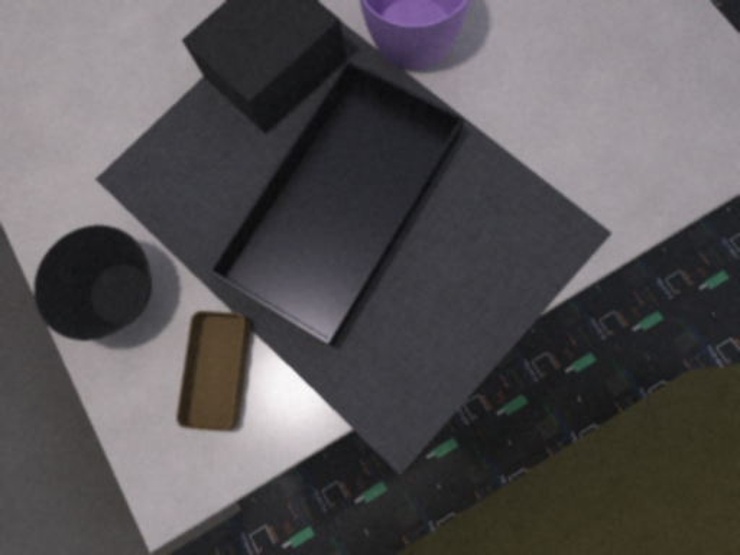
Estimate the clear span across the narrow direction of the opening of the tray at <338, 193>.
roughly 15.6 cm

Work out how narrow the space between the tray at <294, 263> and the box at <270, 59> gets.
roughly 2.4 cm

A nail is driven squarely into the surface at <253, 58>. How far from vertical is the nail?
roughly 0 degrees

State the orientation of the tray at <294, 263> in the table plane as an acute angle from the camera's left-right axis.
roughly 59 degrees

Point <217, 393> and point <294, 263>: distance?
roughly 17.5 cm

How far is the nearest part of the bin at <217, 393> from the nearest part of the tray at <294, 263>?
roughly 2.2 cm

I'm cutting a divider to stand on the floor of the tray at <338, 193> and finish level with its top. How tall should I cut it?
roughly 3.8 cm

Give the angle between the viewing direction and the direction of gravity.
roughly 13 degrees

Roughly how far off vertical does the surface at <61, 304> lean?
roughly 23 degrees

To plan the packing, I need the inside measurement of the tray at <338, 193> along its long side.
roughly 30.2 cm

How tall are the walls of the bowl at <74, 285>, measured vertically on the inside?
roughly 6.6 cm

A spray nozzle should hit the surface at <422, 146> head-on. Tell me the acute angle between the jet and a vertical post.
roughly 0 degrees

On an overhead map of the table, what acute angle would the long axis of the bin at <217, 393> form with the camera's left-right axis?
roughly 85 degrees

